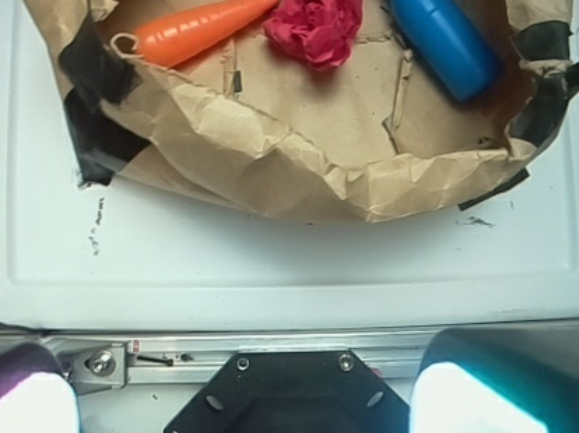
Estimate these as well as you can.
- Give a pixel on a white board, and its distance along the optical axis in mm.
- column 294, row 259, 315 millimeters
